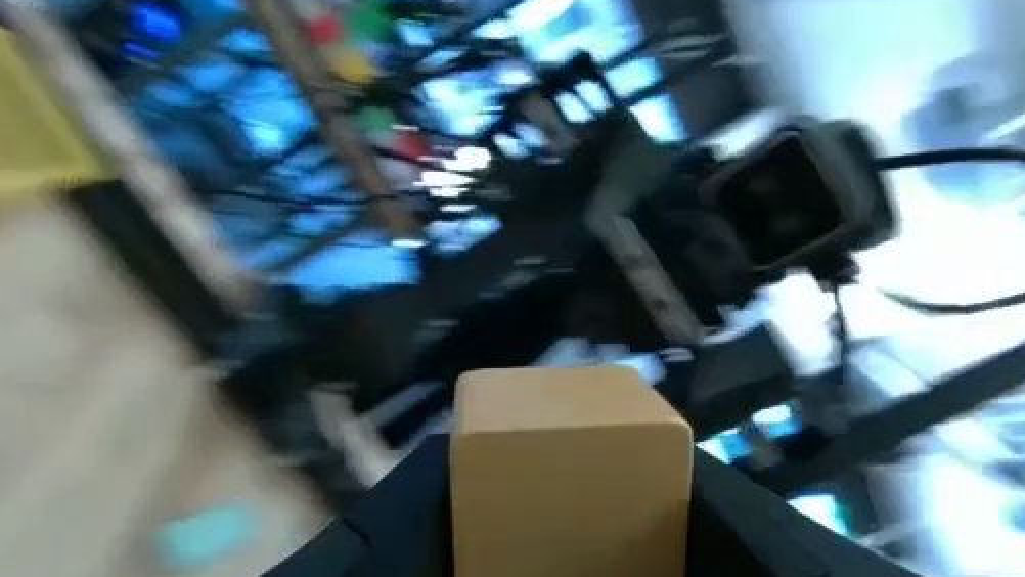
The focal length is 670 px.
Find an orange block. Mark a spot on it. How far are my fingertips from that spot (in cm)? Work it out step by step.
Where the fingertips would meet: pixel (542, 466), depth ≈ 11.0 cm
Orange block: pixel (567, 498), depth ≈ 7.7 cm
Ahead = object depth − fingertip depth = 7.7 − 11.0 = -3.3 cm
Right of the fingertips ≈ 0.0 cm
Down from the fingertips ≈ -0.2 cm
Total distance = √(ahead² + right² + down²) = √((-3.3)² + 0.0² + (-0.2)²) = 3.3 cm
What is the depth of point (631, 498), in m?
0.078
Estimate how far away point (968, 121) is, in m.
2.318
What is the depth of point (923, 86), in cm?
236.0
